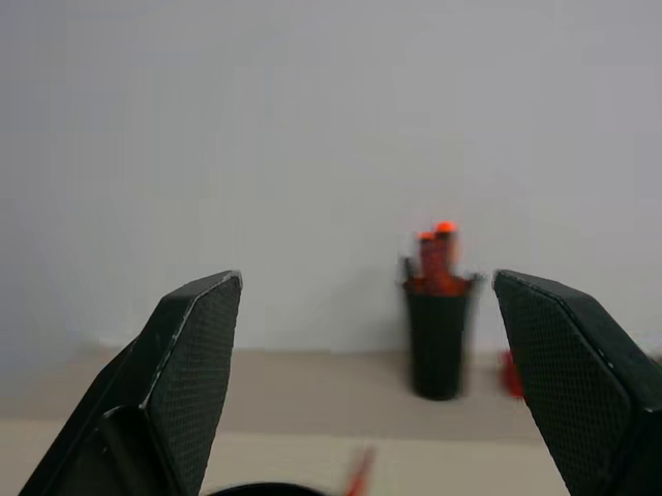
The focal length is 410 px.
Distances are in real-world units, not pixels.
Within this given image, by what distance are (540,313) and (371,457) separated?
0.292 meters

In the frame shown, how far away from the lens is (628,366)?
0.060 metres

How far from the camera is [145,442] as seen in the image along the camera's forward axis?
2.32 inches

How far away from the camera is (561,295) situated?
77 millimetres

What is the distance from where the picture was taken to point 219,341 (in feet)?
0.283

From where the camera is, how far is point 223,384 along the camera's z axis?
8.9 centimetres

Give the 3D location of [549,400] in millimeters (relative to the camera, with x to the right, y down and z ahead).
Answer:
(41, 29, 76)

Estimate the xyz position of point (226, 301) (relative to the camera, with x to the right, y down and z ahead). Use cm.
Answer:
(-2.3, 1.2, 9.1)

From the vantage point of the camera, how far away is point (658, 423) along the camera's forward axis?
54 millimetres

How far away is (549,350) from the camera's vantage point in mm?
76

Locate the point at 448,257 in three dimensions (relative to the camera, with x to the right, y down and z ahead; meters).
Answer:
(0.127, 0.009, 0.441)

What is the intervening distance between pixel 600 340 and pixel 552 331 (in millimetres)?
10

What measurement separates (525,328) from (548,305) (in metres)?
0.011

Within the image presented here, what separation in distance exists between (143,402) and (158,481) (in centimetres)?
1.6

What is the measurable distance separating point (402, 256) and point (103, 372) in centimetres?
49.8

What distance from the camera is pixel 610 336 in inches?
2.59

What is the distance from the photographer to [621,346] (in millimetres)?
64

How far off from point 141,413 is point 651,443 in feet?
0.232
